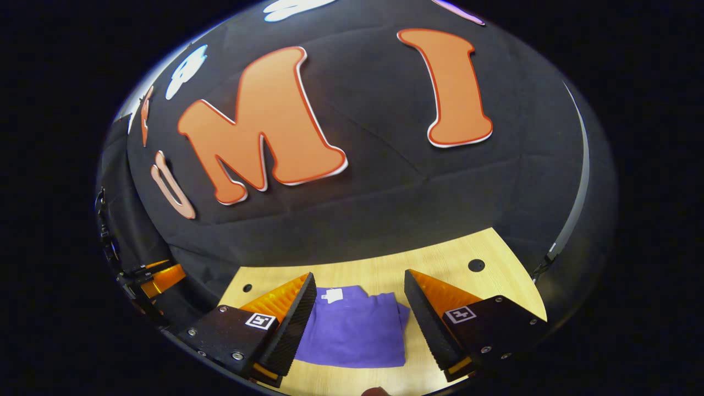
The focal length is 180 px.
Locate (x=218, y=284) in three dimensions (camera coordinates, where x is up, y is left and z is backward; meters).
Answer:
(-0.506, 0.739, -0.665)

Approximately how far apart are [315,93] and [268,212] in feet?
1.052

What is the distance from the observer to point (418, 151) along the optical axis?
30.2cm

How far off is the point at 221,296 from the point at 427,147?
1.081 metres

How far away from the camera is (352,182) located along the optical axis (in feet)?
1.151

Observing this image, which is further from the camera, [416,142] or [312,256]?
[312,256]

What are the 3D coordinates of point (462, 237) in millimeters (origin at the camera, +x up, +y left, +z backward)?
(-139, -390, -531)

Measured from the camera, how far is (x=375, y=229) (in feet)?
1.510

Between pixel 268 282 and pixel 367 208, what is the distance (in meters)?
0.539

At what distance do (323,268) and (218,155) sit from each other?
1.762ft

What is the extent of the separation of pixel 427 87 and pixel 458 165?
0.195 m

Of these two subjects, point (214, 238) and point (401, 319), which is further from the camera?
point (214, 238)

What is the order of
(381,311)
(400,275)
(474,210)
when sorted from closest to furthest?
(381,311) → (474,210) → (400,275)

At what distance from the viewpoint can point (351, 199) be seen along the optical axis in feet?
1.252

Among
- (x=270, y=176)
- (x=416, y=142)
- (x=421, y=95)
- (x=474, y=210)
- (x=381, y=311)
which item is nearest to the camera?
(x=421, y=95)

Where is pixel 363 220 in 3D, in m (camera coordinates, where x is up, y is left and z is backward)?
(-0.047, -0.028, -0.431)

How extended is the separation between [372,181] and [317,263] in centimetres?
42.3

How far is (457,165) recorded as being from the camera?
1.045 ft

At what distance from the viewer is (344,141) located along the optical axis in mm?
288

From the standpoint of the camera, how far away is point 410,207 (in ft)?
1.322

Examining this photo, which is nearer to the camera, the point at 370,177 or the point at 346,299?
the point at 370,177

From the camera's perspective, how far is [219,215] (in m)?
0.415

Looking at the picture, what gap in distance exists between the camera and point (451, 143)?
0.933 ft
